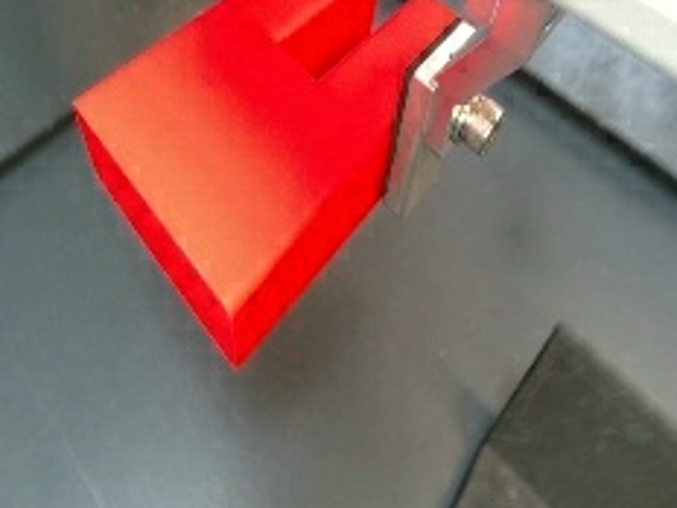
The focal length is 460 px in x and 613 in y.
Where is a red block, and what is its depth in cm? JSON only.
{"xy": [249, 141], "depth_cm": 11.9}
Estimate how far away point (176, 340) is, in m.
0.179
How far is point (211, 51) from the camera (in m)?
0.136
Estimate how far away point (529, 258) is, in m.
0.206
